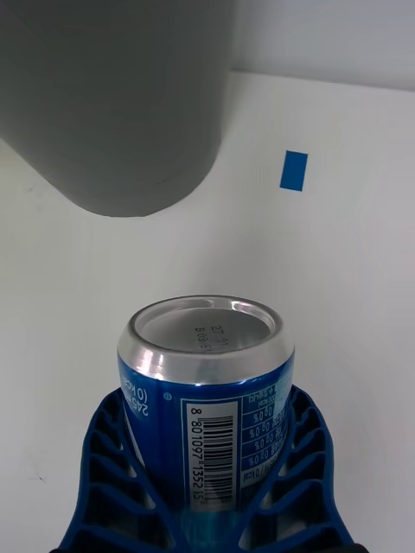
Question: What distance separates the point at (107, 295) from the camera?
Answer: ~10.1in.

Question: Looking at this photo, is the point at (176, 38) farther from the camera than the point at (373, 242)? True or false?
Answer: False.

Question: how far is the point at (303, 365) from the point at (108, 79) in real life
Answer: ~8.1in.

